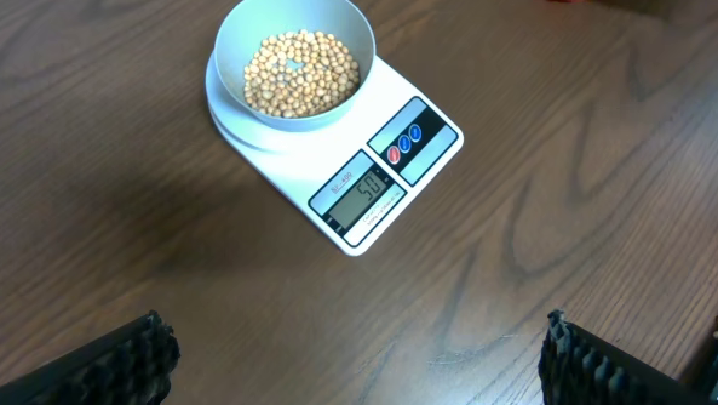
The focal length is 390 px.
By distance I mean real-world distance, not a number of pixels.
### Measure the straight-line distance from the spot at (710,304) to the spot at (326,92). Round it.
15 inches

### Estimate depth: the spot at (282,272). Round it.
13 inches

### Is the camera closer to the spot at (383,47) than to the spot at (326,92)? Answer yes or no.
no

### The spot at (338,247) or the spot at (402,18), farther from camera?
the spot at (402,18)

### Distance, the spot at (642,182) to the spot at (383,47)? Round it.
11 inches

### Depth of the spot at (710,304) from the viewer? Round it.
13 inches

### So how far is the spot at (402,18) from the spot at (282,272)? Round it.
11 inches

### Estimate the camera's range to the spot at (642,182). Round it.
15 inches

